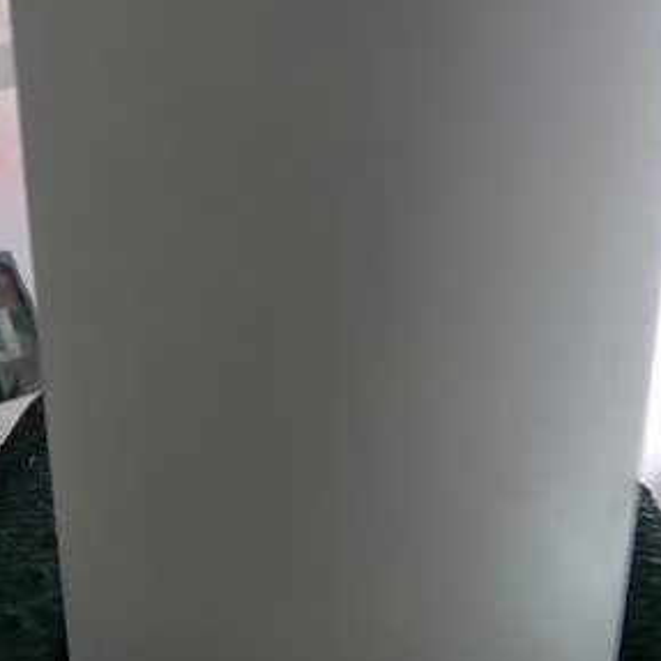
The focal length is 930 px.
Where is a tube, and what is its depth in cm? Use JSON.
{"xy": [353, 213], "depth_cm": 5.7}
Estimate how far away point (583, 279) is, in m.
0.060
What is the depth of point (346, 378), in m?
0.059
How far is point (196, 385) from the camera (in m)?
0.060
